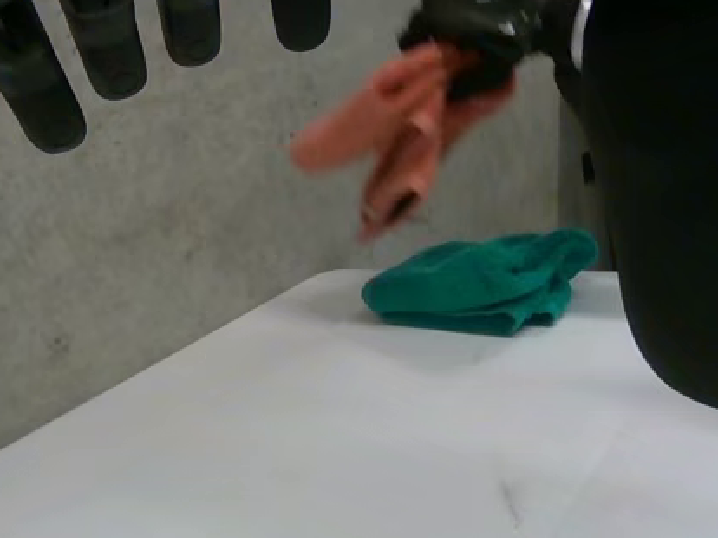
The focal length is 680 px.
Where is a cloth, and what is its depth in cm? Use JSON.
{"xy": [496, 287], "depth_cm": 63.3}
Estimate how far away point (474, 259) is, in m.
0.660
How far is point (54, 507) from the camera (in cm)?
55.7
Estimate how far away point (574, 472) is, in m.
0.448
